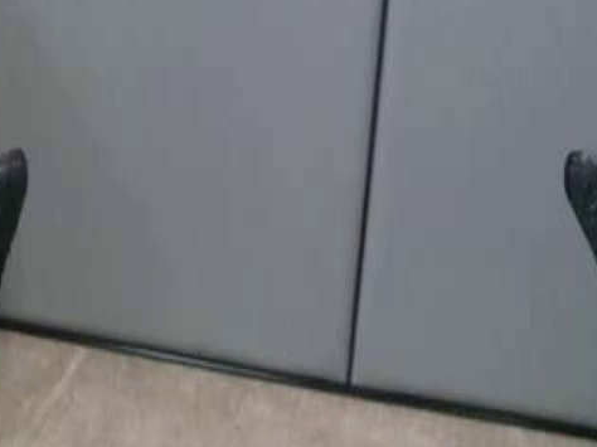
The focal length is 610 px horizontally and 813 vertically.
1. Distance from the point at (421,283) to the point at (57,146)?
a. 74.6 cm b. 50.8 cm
b.
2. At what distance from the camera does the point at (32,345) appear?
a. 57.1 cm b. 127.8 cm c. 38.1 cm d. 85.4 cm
d.
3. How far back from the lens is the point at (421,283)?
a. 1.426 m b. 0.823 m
b.
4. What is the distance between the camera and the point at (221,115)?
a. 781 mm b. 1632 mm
a.
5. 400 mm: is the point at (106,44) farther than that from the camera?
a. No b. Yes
b.
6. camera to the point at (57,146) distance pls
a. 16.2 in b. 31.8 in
b.
